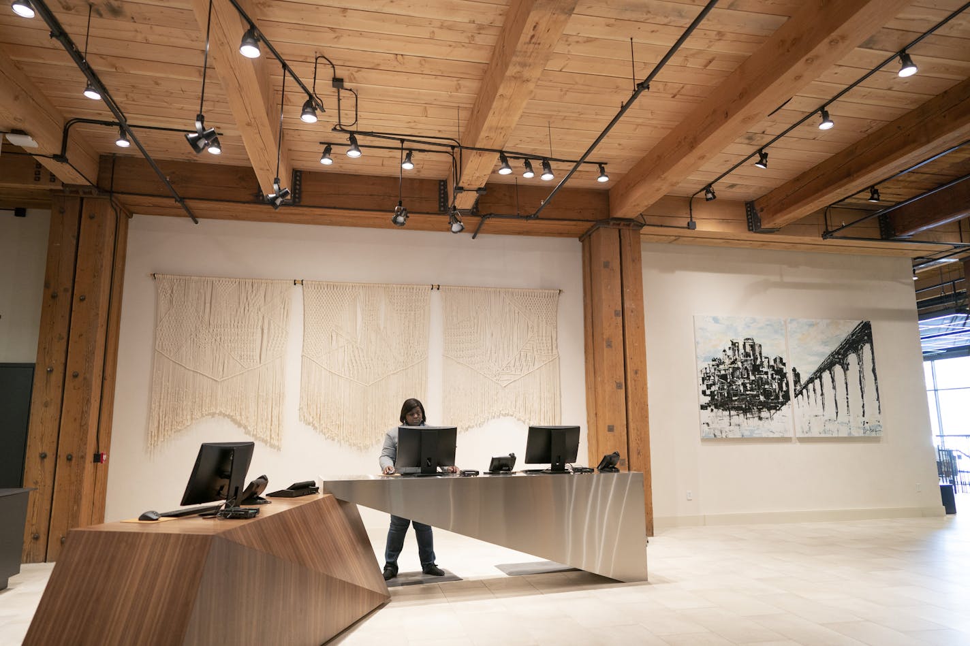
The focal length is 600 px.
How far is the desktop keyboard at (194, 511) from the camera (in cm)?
337.5
